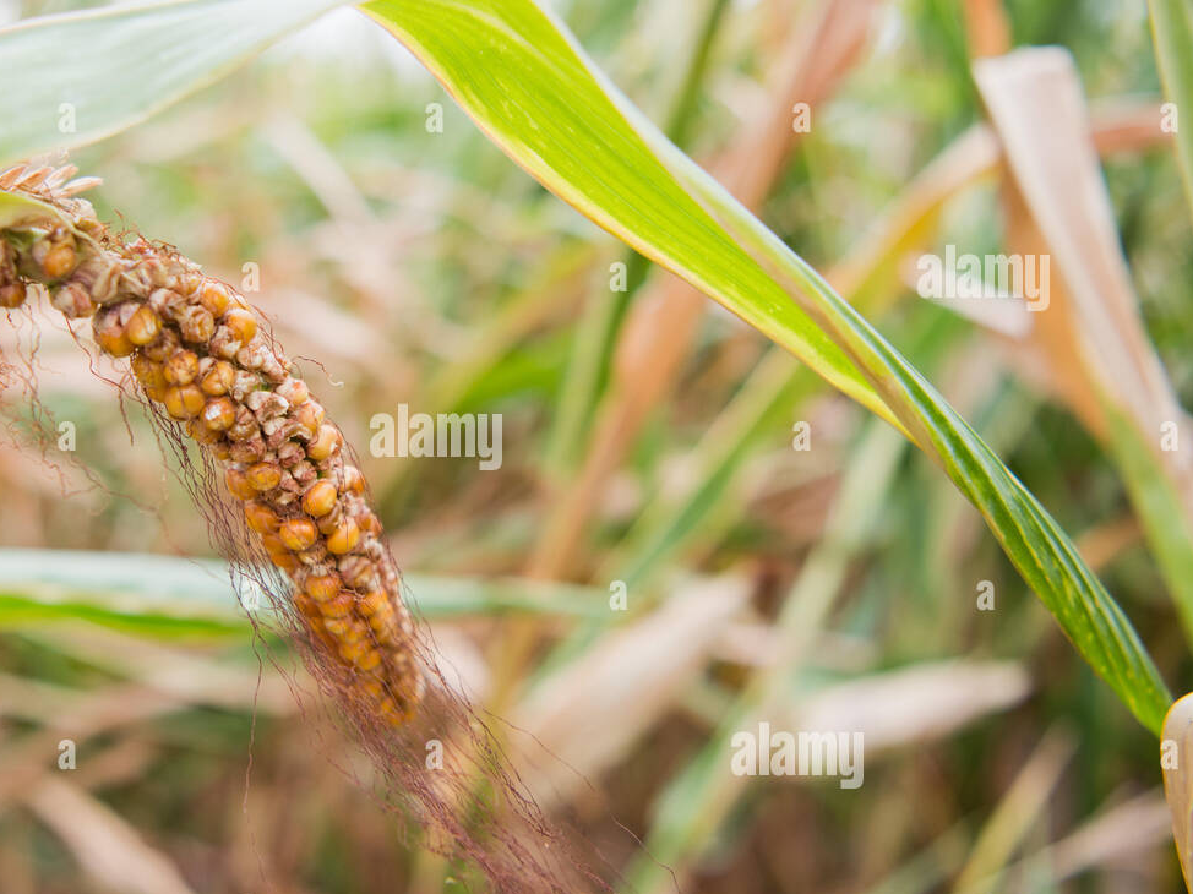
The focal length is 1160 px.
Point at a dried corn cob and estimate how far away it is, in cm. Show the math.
Location: (227, 419)
Endpoints: (21, 165), (421, 686)
Span in the image = √((421 - 21)² + (686 - 165)²) = 657 px
Actual span ≈ 12.5 cm
Depth = focal length × actual span / span in the image = 1160 × 12.5 / 657 = 22.1 cm
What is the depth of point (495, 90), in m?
0.219
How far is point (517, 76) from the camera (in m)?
0.218
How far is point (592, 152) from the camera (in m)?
0.217
